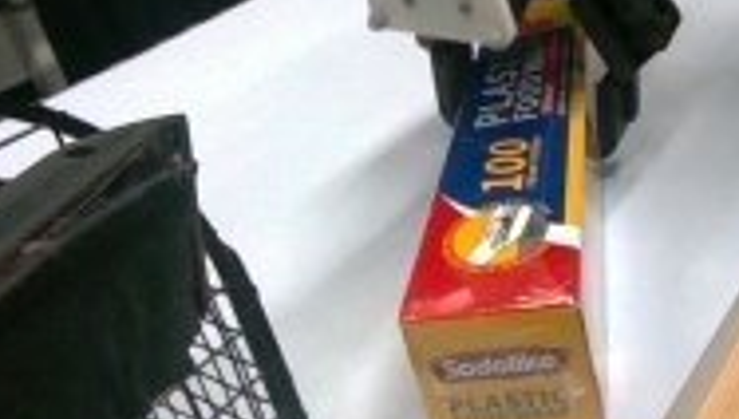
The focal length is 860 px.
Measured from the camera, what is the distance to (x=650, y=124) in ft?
1.318

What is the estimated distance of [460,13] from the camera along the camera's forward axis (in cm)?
27.7

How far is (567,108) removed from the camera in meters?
0.323

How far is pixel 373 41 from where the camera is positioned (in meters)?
0.583

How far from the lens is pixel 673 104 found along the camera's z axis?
0.412 m

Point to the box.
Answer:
(507, 243)

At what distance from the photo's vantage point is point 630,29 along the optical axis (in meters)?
0.322

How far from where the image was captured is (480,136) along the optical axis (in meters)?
0.322

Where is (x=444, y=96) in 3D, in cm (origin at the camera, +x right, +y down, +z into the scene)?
(3.5, -5.2, 39.2)

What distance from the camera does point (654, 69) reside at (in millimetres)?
448

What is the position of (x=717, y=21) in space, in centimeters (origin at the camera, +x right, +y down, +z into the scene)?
(20.7, -11.2, 48.0)
